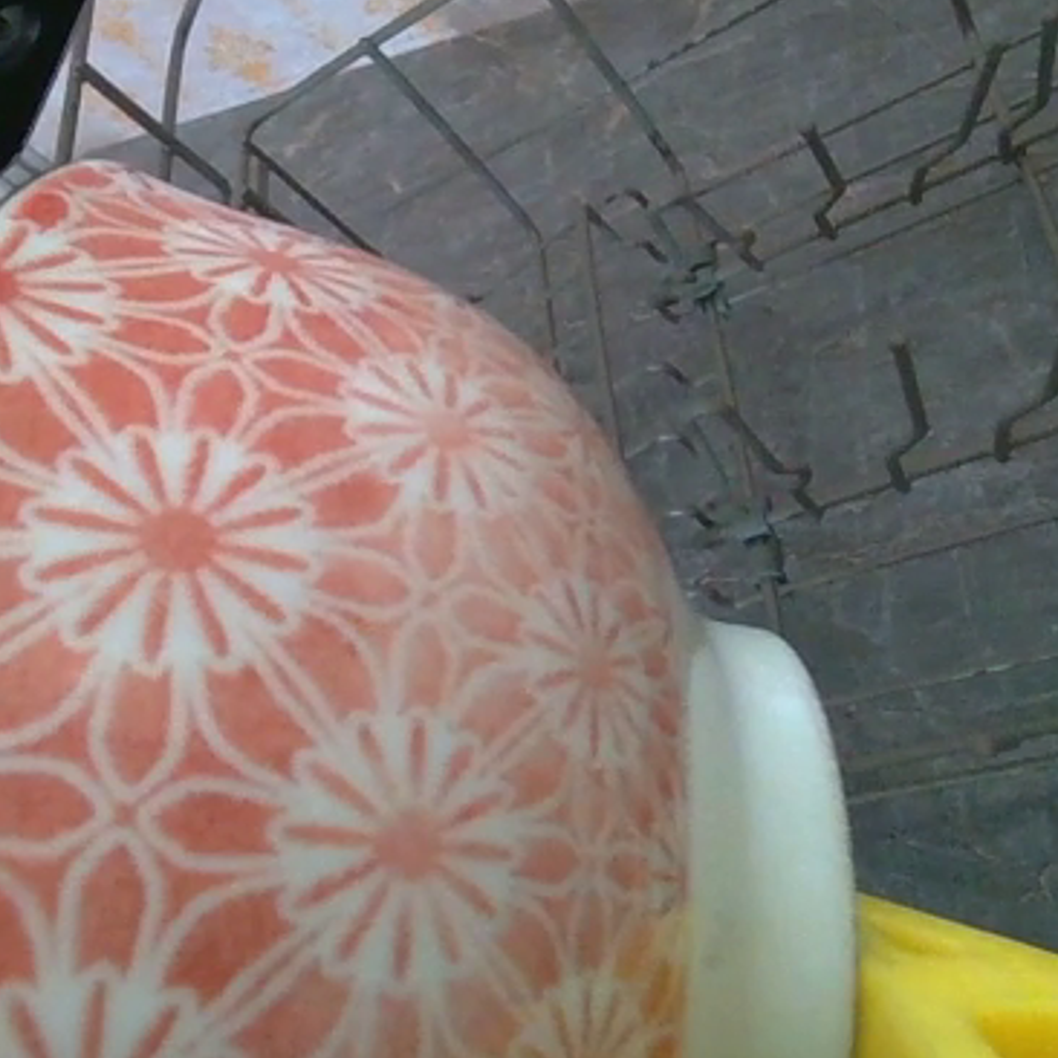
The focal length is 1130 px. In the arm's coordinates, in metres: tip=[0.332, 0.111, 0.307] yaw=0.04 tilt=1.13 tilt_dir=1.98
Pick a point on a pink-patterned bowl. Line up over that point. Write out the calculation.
Pink-patterned bowl: pixel (255, 807)
Spot straight below the gripper: (397, 941)
Error right in the picture ~ 0.018 m (as if seen from straight overhead; perspective puts the point's pixel left of the landing spot)
Error up in the picture ~ -0.001 m
Picture right, in the arm's axes = (cos(yaw), sin(yaw)) = (cos(0.04), sin(0.04)) = (0.999, 0.040)
Picture up, in the arm's axes = (-sin(yaw), cos(yaw)) = (-0.040, 0.999)
Move = error right * picture right + error up * picture up = 0.018 * (0.999, 0.040) + (-0.001) * (-0.040, 0.999) = (0.018, 0.000) m
Target = tip + move = (0.332, 0.111) + (0.018, 0.000) = (0.350, 0.111) m
Length of the move = sqrt(0.018**2 + 0.000**2) = 0.018 m
Lined up before the move (within 0.02 m)? 0.018 < 0.02, so yes
